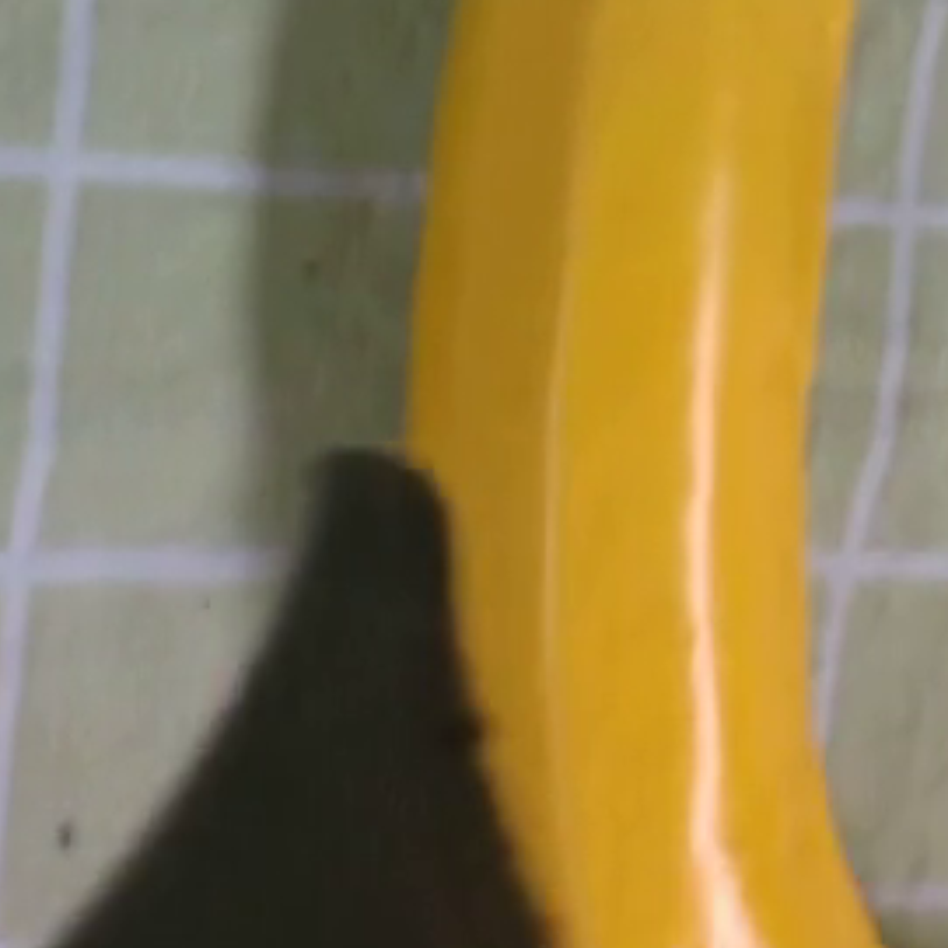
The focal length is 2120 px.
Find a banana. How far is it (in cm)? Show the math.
Location: (634, 162)
Opposite edges: (415, 300), (822, 264)
Apparent span = √((822 - 415)² + (300 - 264)²) = 409 px
True span ≈ 3.7 cm
Depth = focal length · true span / apparent span = 2120 · 3.7 / 409 = 19.2 cm
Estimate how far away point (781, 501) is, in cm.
19.4
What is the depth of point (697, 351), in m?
0.19
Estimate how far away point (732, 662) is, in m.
0.19
